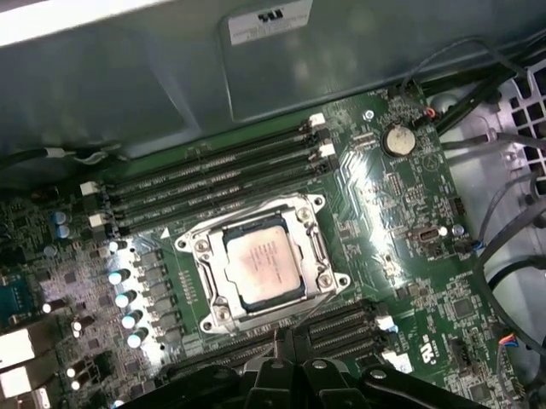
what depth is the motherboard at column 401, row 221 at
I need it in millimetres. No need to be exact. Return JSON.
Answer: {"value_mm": 233}
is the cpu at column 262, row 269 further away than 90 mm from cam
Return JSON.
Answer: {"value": true}
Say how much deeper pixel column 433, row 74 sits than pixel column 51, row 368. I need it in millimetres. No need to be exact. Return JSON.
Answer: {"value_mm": 39}
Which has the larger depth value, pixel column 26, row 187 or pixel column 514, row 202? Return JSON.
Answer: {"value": "pixel column 514, row 202"}
